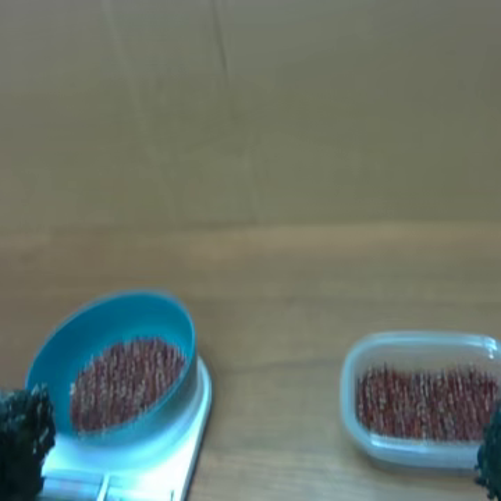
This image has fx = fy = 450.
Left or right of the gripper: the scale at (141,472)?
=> Should be left.
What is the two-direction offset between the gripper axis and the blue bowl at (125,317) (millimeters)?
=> Move the gripper 170 millimeters left and 211 millimeters down.
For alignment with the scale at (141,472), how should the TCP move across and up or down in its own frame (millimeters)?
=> The sideways and vertical offset from the gripper's axis to the scale at (141,472) is 128 millimeters left and 299 millimeters down.
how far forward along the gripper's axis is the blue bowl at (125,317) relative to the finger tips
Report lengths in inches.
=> About 14.0 inches, forward only.
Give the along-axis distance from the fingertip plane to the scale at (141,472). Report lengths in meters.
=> About 0.227 meters, forward only.
